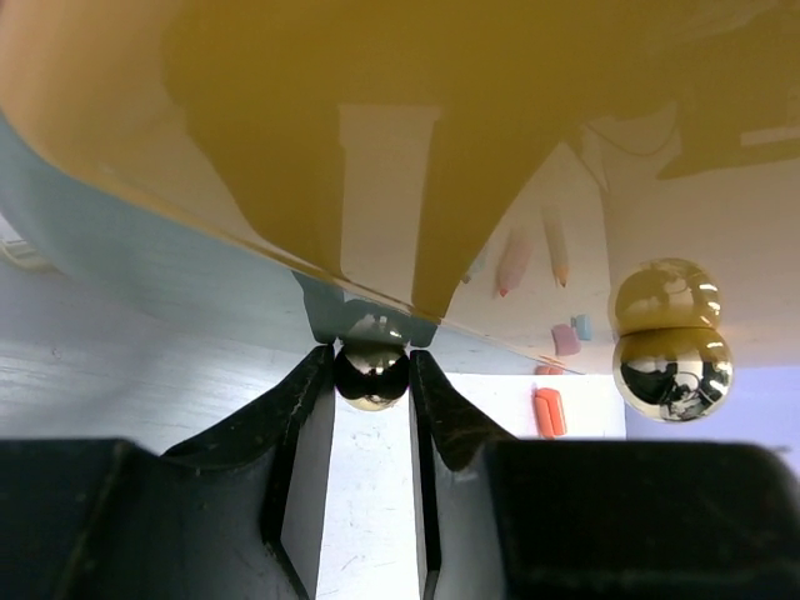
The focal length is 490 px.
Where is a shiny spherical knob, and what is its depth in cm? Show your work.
Location: (673, 374)
Opposite edges: (673, 329), (673, 421)
Size in the image = 421 - 329 = 92 px
Actual size ≈ 1.9 cm
Depth = focal length · actual size / size in the image = 490 · 1.9 / 92 = 10.1 cm
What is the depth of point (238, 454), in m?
0.071
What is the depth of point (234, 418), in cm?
9.2
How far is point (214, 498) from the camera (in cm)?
5.0
